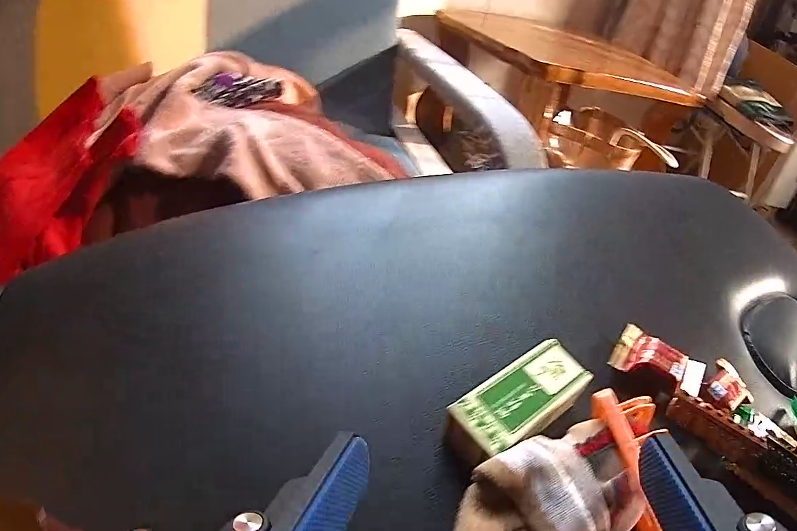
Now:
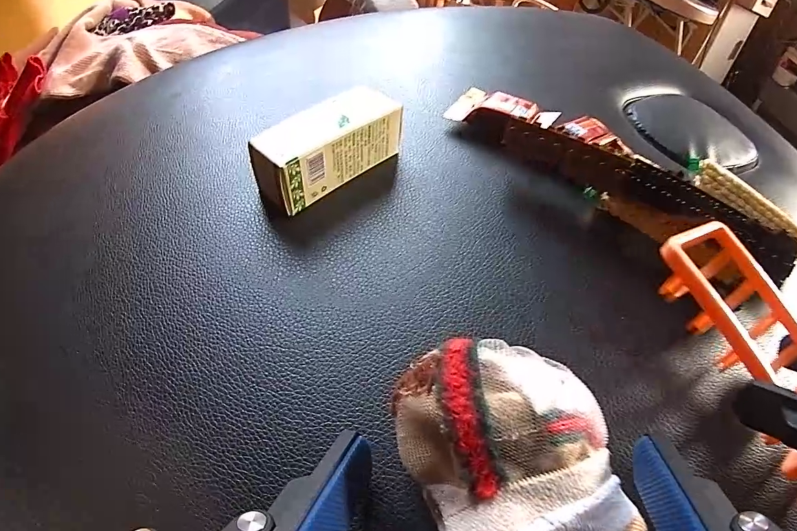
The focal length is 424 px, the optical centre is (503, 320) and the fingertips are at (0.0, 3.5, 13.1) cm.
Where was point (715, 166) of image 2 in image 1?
out of view
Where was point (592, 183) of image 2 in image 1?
[726, 453]
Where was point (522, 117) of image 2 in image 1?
[679, 383]
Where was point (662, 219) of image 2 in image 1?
[774, 489]
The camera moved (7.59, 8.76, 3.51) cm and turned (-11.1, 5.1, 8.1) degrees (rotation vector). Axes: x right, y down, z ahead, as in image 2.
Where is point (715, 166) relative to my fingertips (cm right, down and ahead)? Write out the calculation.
Same point in image 1: out of view, so can't triangulate
Depth by eye ≈ 21.4 cm
Right of the camera ≈ 12.4 cm
Down from the camera ≈ -9.0 cm
From the fingertips = (right, down, depth) - fingertips = (12.4, -9.0, 21.4) - (0.0, 3.5, 13.1) = (12.4, -12.5, 8.3) cm
Is that point where the fingertips would close? no
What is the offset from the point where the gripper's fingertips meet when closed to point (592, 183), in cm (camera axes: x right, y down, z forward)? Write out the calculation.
Same point in image 1: (726, 453)
Lens distortion: too large to triangulate
Depth by eye ≈ 19.8 cm
Right of the camera ≈ 4.4 cm
Down from the camera ≈ -6.8 cm
From the fingertips = (right, down, depth) - fingertips = (4.4, -6.8, 19.8) - (0.0, 3.5, 13.1) = (4.4, -10.3, 6.7) cm
Is that point where the fingertips would close? no
